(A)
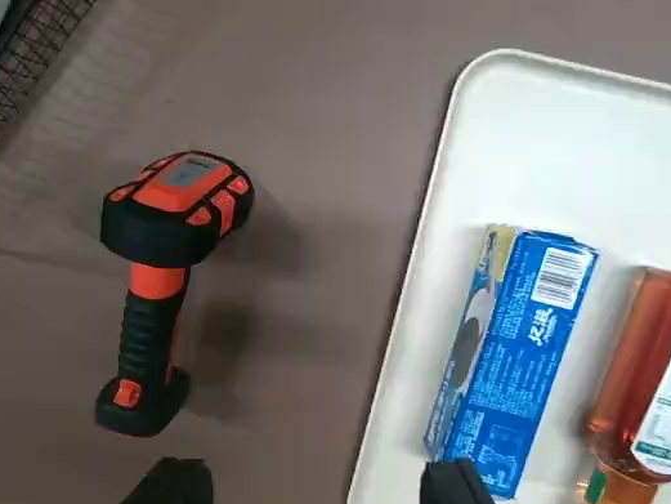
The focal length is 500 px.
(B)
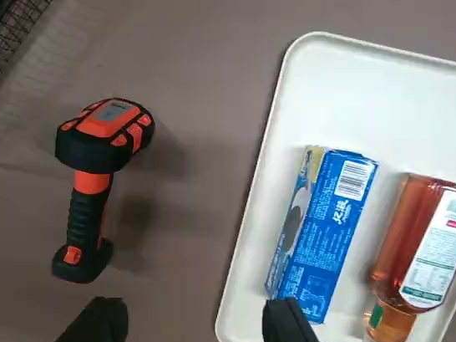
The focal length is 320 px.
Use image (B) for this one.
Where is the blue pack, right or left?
right
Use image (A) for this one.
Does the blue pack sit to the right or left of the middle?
right
